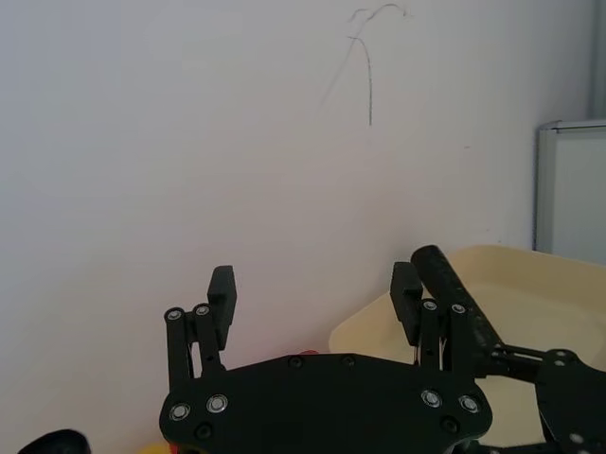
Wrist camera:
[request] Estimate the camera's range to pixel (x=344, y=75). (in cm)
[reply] 43.1
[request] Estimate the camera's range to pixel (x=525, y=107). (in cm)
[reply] 69.6
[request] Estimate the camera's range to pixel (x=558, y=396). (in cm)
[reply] 20.5
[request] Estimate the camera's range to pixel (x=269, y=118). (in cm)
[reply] 38.7
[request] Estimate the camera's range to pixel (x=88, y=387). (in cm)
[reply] 33.2
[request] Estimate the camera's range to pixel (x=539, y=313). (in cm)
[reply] 55.1
